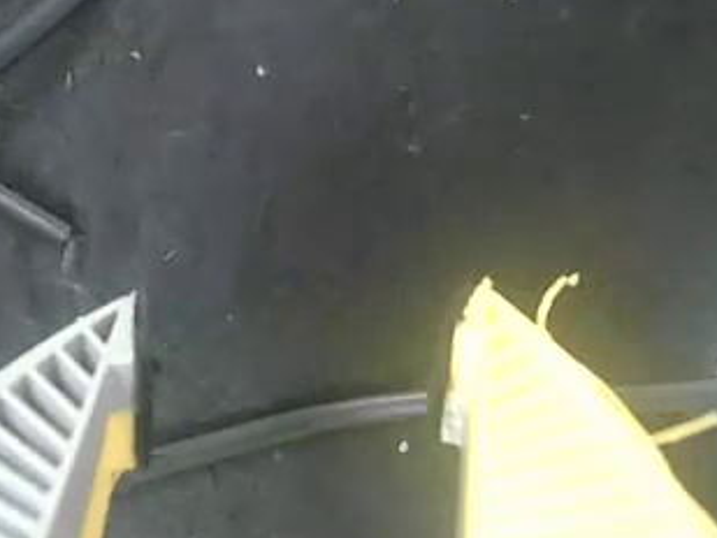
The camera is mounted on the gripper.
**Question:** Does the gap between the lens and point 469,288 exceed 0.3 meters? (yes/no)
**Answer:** no

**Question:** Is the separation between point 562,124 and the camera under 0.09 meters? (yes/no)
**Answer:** no

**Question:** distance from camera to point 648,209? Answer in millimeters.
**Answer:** 168 millimeters

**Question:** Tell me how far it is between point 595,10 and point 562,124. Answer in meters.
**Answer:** 0.018 meters

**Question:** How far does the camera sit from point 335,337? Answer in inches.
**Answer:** 6.5 inches

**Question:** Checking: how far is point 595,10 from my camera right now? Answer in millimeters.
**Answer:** 166 millimeters

